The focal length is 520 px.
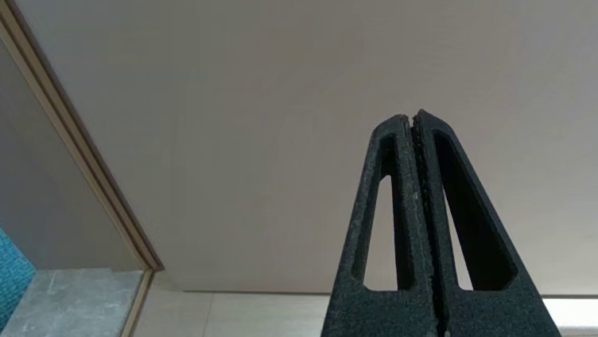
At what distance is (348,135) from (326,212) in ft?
0.516

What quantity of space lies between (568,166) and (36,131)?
765mm

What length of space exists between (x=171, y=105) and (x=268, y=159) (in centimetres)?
14.8

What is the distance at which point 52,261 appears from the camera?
1092mm

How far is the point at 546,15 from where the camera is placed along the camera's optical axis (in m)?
0.520

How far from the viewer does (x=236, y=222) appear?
0.856m

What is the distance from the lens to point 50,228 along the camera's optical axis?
100.9 cm

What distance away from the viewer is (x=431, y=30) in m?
0.562

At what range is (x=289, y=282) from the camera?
0.944 m

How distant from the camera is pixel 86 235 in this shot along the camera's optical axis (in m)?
1.004

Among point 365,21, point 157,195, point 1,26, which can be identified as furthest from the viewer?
point 157,195

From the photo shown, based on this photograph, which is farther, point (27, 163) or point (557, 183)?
point (27, 163)

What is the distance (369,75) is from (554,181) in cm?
29.8

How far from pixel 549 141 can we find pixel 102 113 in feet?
1.967

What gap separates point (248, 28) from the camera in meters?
0.608

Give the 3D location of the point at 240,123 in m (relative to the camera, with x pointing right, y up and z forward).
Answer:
(-0.074, 0.059, 0.710)

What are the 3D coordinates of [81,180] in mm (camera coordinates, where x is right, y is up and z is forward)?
(-342, -19, 884)

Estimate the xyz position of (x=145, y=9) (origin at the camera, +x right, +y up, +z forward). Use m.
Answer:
(-0.173, 0.183, 0.621)

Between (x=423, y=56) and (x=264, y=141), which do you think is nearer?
(x=423, y=56)

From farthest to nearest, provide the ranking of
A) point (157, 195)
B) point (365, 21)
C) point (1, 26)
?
point (157, 195) → point (1, 26) → point (365, 21)

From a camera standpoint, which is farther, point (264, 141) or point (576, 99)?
point (264, 141)

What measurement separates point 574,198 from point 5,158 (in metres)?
0.875

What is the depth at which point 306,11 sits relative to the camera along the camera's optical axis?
1.897 ft
